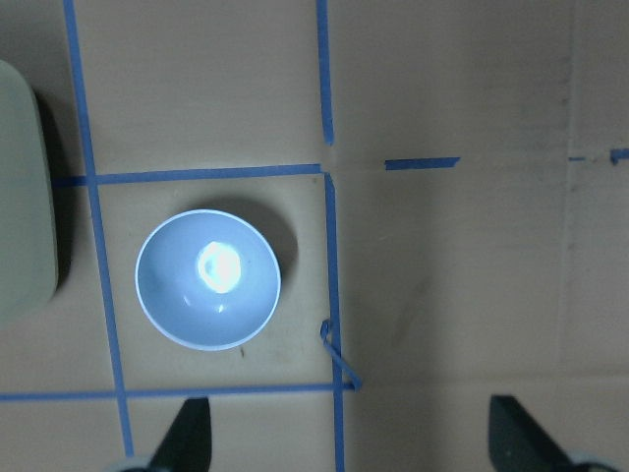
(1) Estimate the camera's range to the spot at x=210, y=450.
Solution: 0.146 m.
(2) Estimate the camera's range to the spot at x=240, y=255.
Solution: 0.472 m.
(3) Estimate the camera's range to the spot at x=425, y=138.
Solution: 0.448 m.
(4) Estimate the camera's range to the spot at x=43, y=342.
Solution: 0.497 m.
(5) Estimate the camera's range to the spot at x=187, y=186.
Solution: 0.464 m.
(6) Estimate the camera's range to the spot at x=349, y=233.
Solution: 0.469 m.
